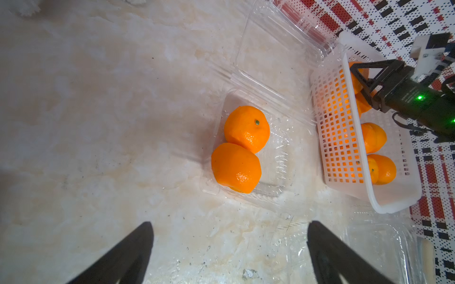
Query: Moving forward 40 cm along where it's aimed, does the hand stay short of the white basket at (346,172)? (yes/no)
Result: no
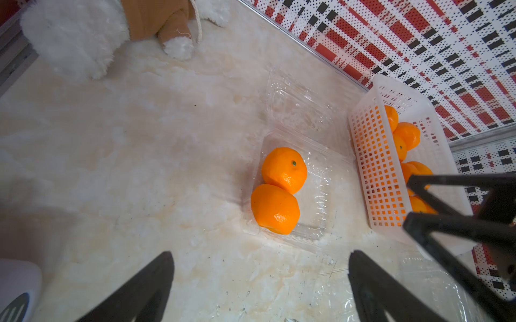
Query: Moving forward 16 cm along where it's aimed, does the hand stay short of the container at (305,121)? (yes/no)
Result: yes
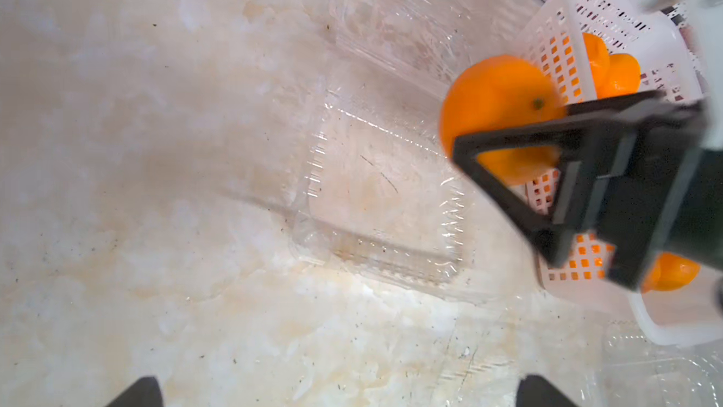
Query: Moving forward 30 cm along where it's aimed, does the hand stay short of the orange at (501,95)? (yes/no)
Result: no
